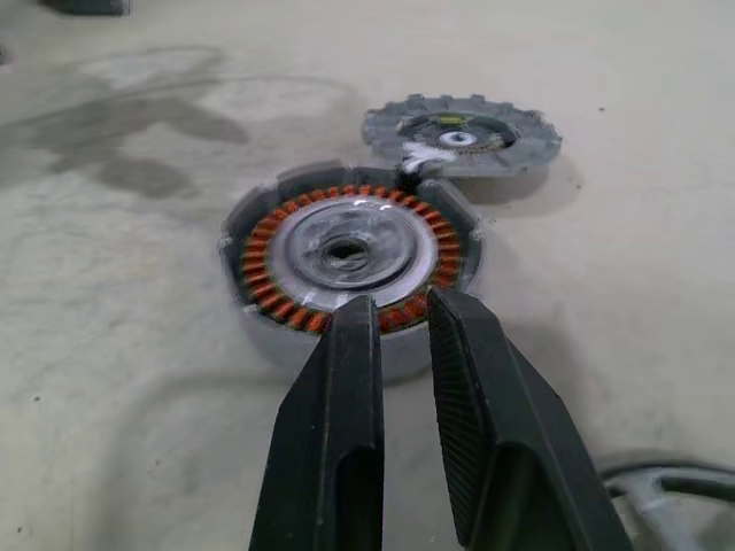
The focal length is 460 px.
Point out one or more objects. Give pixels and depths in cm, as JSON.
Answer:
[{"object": "housing", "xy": [350, 258], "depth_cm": 15.9}]

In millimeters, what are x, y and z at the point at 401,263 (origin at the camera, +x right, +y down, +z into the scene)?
(13, -5, 156)

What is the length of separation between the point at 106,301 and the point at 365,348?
0.149 metres

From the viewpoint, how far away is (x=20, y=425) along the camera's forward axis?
5.69 inches

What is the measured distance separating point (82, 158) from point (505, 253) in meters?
0.239

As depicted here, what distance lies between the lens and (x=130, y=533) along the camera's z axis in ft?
0.405

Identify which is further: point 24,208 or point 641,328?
point 24,208

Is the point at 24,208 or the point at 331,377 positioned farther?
the point at 24,208

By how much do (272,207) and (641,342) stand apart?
148mm

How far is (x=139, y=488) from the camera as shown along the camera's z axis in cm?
13.1

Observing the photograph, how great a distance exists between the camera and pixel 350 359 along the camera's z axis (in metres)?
0.071

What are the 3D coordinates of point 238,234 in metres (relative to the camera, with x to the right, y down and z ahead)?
(-0.047, -0.016, 0.170)

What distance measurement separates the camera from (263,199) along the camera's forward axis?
0.182 m

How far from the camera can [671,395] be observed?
14.4cm

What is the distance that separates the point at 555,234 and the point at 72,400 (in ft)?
0.656

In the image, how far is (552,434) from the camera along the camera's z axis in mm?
61

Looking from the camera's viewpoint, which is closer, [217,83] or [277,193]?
[277,193]

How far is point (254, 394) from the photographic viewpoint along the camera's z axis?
5.95 inches
